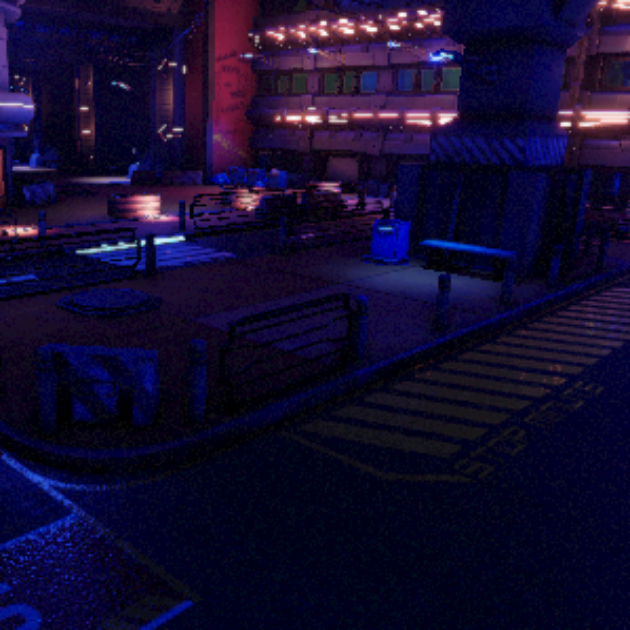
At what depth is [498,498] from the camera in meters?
7.77

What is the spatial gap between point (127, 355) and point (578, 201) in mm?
16440

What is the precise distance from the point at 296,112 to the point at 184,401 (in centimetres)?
3438

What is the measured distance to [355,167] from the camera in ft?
132

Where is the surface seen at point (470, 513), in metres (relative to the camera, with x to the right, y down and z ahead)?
(1.59, 2.09, 7.42)

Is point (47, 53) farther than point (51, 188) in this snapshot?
Yes

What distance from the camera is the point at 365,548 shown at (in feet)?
21.6

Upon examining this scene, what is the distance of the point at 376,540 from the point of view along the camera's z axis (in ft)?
22.1

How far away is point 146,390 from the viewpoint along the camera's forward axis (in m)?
8.22

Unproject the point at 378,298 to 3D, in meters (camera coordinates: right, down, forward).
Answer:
(1.32, -0.38, 15.60)

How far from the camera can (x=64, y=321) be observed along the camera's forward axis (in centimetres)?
1233

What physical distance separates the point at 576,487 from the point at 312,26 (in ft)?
118

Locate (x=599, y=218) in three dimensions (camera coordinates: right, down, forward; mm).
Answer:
(11062, -3870, 28816)

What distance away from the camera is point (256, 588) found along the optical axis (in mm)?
5847

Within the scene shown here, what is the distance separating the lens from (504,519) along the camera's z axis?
7.37 m

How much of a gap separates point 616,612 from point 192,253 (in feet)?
53.9

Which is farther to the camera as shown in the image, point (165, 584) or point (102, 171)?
point (102, 171)

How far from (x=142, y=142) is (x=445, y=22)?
3010cm

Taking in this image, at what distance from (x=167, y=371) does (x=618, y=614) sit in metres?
6.52

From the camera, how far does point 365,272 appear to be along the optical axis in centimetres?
1824

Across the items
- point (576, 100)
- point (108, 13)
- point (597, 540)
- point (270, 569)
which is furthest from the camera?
point (108, 13)

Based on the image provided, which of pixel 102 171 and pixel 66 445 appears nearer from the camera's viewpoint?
pixel 66 445

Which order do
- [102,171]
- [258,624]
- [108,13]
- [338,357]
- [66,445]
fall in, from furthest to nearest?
[102,171] > [108,13] > [338,357] > [66,445] > [258,624]
